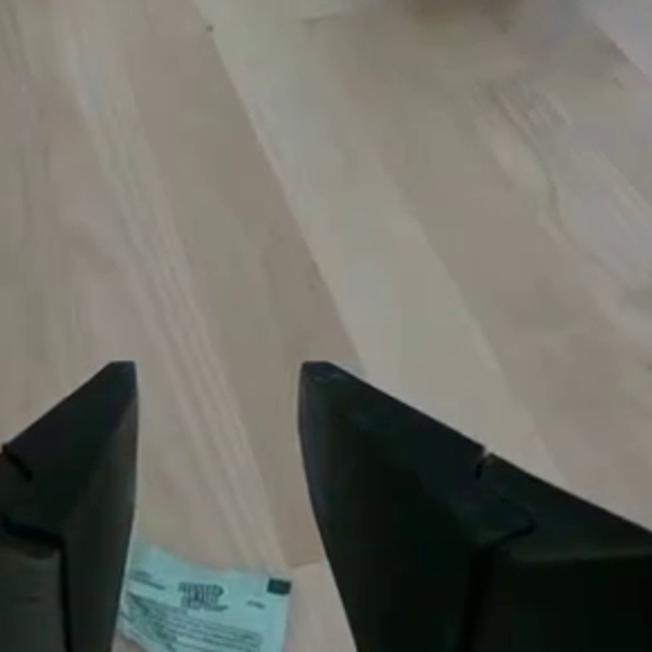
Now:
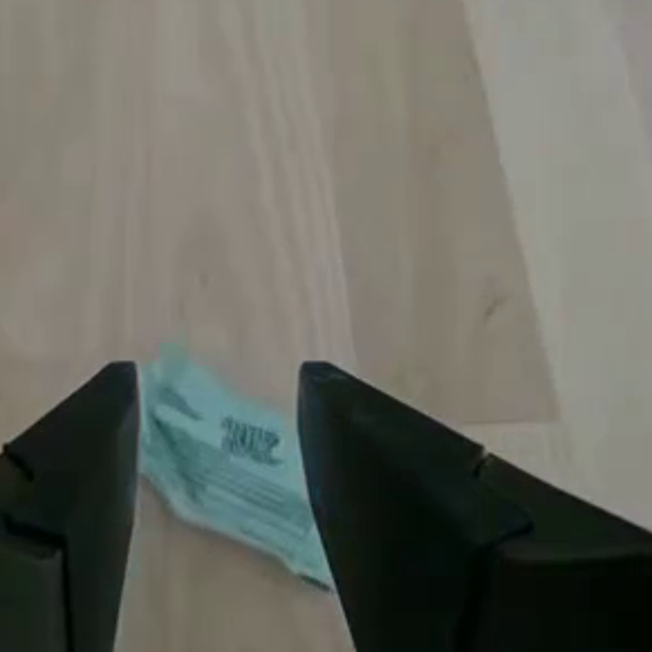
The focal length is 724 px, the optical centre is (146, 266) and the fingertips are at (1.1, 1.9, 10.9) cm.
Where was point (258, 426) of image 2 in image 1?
[206, 583]
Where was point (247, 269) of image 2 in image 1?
[179, 467]
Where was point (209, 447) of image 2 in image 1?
[172, 608]
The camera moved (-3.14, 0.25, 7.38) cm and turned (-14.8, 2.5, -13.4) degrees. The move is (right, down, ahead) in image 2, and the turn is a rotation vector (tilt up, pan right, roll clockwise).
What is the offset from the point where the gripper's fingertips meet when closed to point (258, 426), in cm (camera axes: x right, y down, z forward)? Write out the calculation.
Same point in image 1: (206, 583)
Lens distortion: small
Without the rotation = (206, 583) rotated by (14.8, -2.5, 13.4) degrees = (123, 381)
Parallax in x = 123 - 258 = -135 px
Pixels from centre = 123 - 146 = -23 px
Depth = (focal length * move right - pixels from centre * move ahead) / parallax = (724 * (-3.14) - (-23) * 7.38) / (-135) = (-2273.36 - (-169.74)) / (-135) = -2103.62 / (-135) = 15.6 cm
Right of the camera = (x - centre x) * depth / focal length = (258 - 146) * 15.6 / 724 = 2.4 cm
Down from the camera = (y - centre y) * depth / focal length = (426 - 266) * 15.6 / 724 = 3.4 cm
From the fingertips = (right, down, depth) - fingertips = (2.4, 3.4, 15.6) - (1.1, 1.9, 10.9) = (1.3, 1.5, 4.7) cm
Would closing now pinch that exact spot? no
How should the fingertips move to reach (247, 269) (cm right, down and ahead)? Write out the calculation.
Same point in image 1: (179, 467)
Lens distortion: small
Without the rotation = (179, 467) rotated by (14.8, -2.5, 13.4) degrees = (123, 275)
Parallax in x = 123 - 247 = -124 px
Pixels from centre = 123 - 146 = -23 px
Depth = (focal length * move right - pixels from centre * move ahead) / parallax = (724 * (-3.14) - (-23) * 7.38) / (-124) = (-2273.36 - (-169.74)) / (-124) = -2103.62 / (-124) = 17.0 cm
Right of the camera = (x - centre x) * depth / focal length = (247 - 146) * 17.0 / 724 = 2.4 cm
Down from the camera = (y - centre y) * depth / focal length = (269 - 266) * 17.0 / 724 = 0.1 cm
From the fingertips = (right, down, depth) - fingertips = (2.4, 0.1, 17.0) - (1.1, 1.9, 10.9) = (1.3, -1.8, 6.1) cm
Would closing now pinch that exact spot? no
